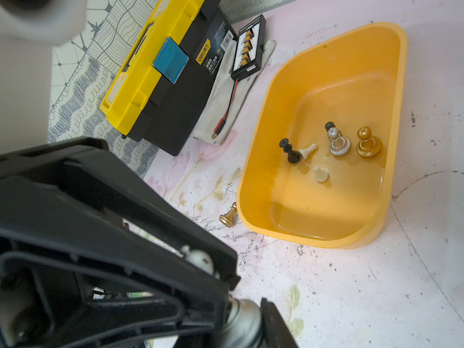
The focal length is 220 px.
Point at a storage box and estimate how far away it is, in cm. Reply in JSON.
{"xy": [326, 209], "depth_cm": 26.6}
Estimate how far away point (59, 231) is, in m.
0.06
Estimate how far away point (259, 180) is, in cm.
30.8
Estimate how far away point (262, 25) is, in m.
0.49
